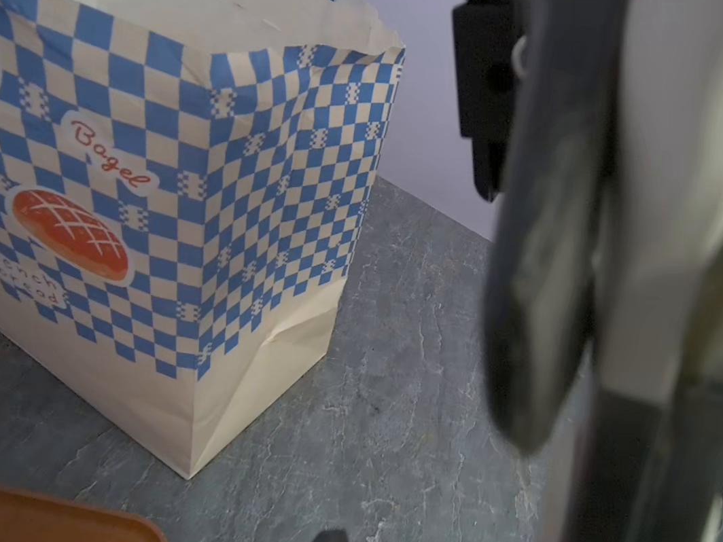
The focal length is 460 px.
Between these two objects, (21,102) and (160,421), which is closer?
(21,102)

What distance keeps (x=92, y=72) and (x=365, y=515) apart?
0.310 m

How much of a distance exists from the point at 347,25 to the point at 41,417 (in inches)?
13.06

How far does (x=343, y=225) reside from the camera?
35.4cm

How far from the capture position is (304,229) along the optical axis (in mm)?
326

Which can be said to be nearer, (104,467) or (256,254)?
(256,254)

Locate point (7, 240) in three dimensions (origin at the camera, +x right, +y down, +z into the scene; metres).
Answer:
(-0.166, -0.013, 0.276)

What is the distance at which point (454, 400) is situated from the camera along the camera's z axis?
0.456 m

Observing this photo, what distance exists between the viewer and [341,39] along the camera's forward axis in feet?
1.162

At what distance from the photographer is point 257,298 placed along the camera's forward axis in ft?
1.046

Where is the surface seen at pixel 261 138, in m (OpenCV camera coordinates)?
(-0.043, -0.058, 0.236)

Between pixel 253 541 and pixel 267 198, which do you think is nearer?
pixel 267 198

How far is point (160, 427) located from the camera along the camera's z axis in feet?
1.100

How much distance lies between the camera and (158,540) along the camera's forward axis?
31.8 cm

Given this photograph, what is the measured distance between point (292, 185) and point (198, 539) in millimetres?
228

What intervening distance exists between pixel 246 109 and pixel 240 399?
214mm

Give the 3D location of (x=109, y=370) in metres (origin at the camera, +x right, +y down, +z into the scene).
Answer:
(-0.143, 0.056, 0.315)

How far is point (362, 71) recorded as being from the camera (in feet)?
0.901

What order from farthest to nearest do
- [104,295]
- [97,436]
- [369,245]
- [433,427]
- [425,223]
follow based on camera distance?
[425,223]
[369,245]
[433,427]
[97,436]
[104,295]

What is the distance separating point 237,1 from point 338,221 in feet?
0.584

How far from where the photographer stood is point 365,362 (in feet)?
1.531

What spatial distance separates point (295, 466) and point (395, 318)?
0.192m

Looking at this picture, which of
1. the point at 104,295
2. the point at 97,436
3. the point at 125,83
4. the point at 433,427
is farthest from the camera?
the point at 433,427
